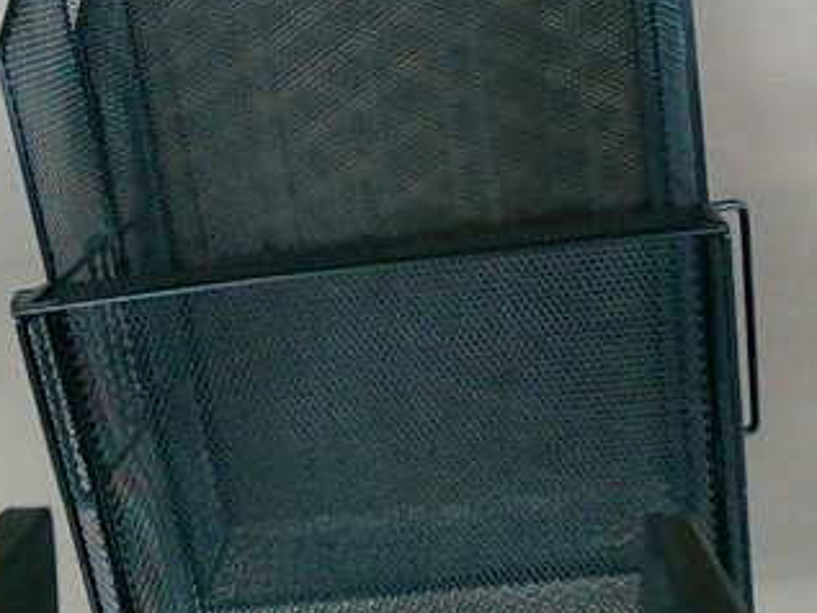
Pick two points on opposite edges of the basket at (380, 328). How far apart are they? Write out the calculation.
True span ≈ 25.1 cm
Opposite edges: (29, 366), (734, 269)
Apparent span = sqrt((734 - 29)^2 + (366 - 269)^2) = 712 px
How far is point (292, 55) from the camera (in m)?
0.471
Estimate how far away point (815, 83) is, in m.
0.466
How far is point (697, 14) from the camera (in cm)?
46.1
